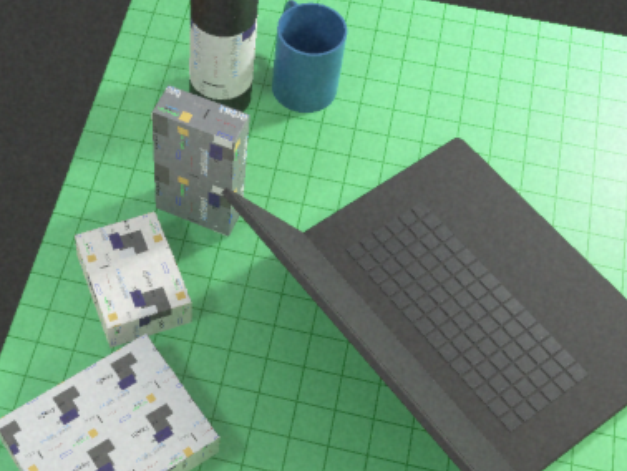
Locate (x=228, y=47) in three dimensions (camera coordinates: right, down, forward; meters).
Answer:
(-0.095, -0.209, 1.289)

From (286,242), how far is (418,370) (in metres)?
0.192

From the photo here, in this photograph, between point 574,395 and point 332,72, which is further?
point 332,72

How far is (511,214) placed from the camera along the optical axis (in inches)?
53.24

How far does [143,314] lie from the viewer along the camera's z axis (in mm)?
1202

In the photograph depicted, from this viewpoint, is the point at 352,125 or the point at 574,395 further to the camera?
the point at 352,125

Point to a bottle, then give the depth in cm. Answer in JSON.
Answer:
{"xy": [223, 15], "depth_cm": 124.5}

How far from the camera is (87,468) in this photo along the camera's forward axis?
1.116 m

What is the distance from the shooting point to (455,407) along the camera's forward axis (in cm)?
119.8

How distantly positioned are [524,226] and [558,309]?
0.107m

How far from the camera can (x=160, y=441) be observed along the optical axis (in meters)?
1.137

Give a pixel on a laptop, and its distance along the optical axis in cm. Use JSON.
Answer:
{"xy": [473, 314], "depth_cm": 127.8}

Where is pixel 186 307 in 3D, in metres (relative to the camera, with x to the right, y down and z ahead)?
(-0.133, 0.076, 1.221)

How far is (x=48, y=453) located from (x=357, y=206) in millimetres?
450

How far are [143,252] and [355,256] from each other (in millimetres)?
237

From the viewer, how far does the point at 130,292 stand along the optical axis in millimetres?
1214

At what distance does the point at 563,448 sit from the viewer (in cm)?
120.8

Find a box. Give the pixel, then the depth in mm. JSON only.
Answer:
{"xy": [198, 158], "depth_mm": 1210}

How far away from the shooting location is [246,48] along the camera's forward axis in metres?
1.309
